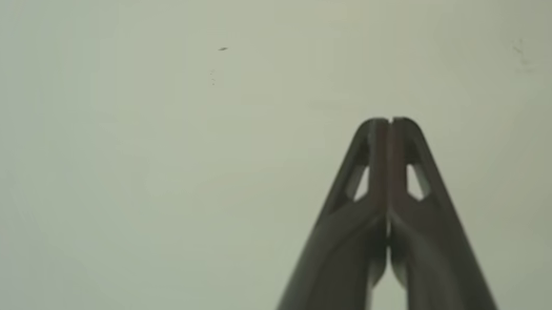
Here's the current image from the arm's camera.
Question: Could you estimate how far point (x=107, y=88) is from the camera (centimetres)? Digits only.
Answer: 70.7

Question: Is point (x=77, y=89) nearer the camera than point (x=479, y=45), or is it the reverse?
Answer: point (x=479, y=45)

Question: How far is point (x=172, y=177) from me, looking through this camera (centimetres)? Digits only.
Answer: 76.3

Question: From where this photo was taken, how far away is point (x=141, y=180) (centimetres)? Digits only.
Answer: 77.0

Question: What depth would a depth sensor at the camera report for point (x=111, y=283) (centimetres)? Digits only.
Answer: 86.0

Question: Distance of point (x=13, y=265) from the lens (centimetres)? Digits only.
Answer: 85.4

